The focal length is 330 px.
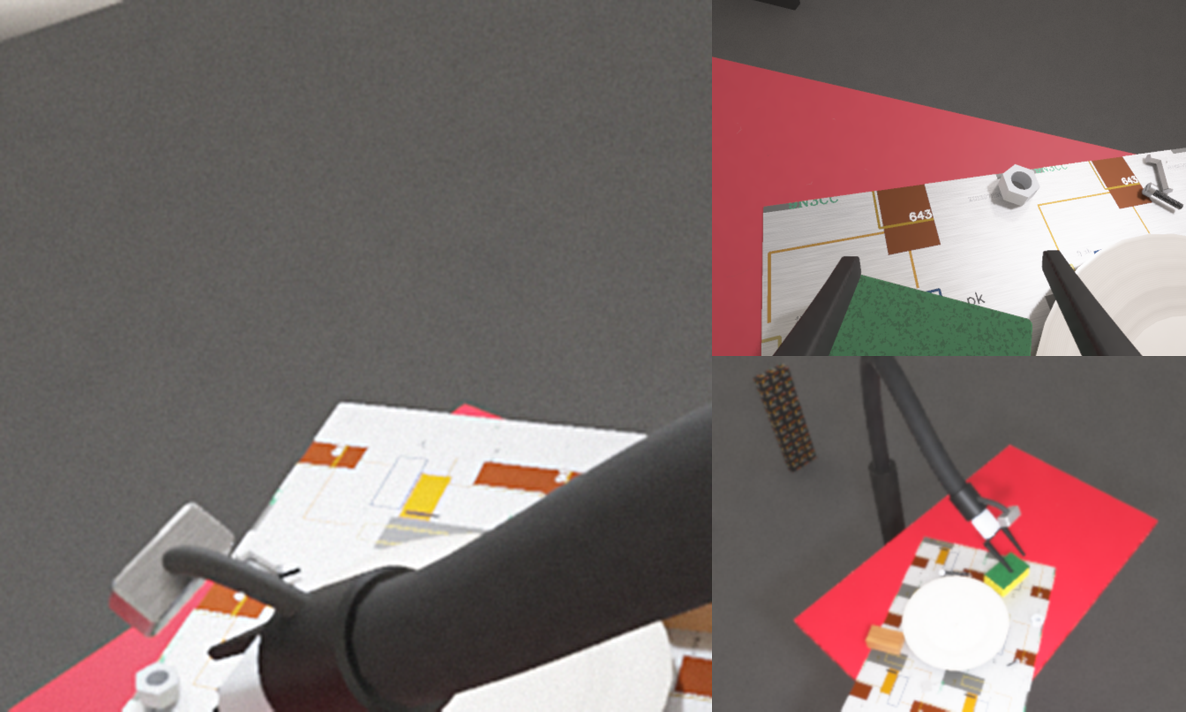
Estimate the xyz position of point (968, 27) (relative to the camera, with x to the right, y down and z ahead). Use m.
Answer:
(0.110, -0.849, 1.870)

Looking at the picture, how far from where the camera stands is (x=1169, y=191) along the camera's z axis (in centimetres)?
27.5

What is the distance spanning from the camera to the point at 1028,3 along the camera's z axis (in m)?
2.142

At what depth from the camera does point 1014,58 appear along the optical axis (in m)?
1.774

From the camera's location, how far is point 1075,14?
2164mm

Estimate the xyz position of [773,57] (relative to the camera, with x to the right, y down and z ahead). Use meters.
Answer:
(-0.772, -0.530, 1.477)

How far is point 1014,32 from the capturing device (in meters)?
1.922

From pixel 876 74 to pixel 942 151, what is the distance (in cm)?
137.7

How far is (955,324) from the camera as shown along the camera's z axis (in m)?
0.155

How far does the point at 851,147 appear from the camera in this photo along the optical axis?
253 millimetres

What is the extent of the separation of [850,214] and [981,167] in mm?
107

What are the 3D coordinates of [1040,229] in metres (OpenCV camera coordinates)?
(0.067, 0.038, 0.238)

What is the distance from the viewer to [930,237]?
22.0 cm

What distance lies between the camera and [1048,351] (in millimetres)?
175

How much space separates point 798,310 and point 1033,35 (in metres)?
2.052

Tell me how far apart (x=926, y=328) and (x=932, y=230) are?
7.9 centimetres

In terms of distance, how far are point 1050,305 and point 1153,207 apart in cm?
13.3
